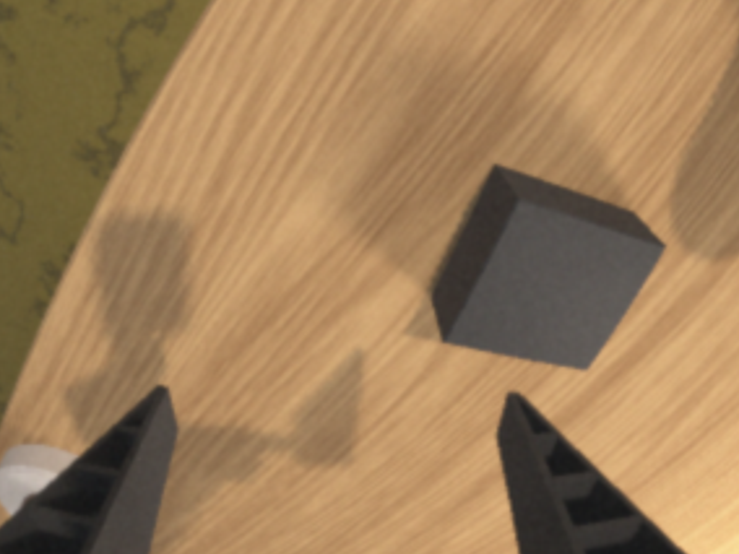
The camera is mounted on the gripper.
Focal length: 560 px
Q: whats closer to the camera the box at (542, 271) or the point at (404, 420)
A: The box at (542, 271).
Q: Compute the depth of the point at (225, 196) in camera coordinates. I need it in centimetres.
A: ~19.7 centimetres.
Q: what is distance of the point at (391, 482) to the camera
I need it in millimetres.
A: ~297 millimetres.
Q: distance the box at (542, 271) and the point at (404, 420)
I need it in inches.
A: ~4.5 inches.
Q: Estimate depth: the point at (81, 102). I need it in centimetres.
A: ~78.3 centimetres.
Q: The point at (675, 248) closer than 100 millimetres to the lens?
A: No.
